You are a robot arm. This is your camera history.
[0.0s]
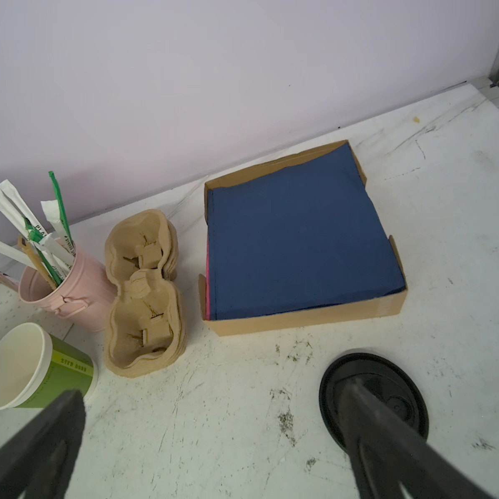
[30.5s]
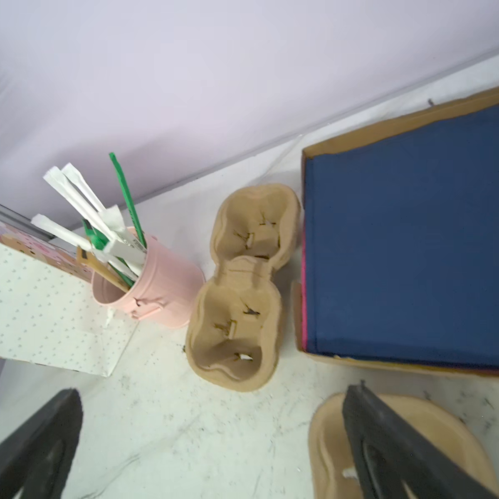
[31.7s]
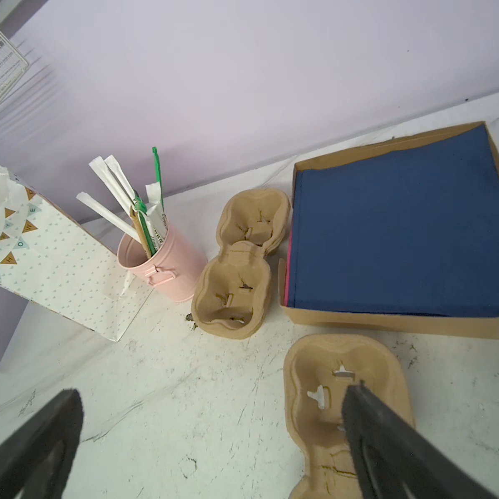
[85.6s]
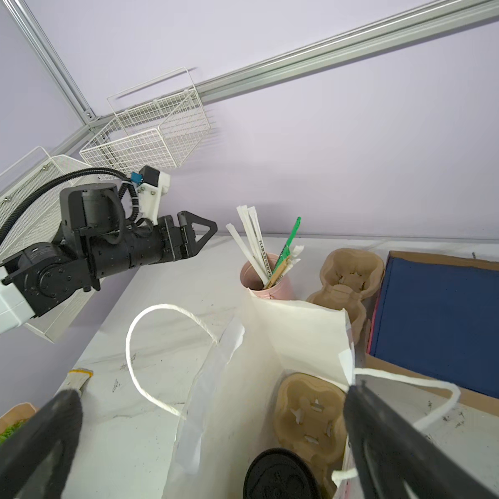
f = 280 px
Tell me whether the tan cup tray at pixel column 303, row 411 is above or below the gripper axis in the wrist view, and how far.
Down 34.6 cm.
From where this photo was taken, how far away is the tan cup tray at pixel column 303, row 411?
45.3 cm.
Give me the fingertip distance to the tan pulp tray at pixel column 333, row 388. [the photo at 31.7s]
25.8 cm.
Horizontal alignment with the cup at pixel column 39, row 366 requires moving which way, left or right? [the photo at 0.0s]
Left.
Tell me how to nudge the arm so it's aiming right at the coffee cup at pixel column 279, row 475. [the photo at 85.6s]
Right 8.2 cm, down 28.2 cm.
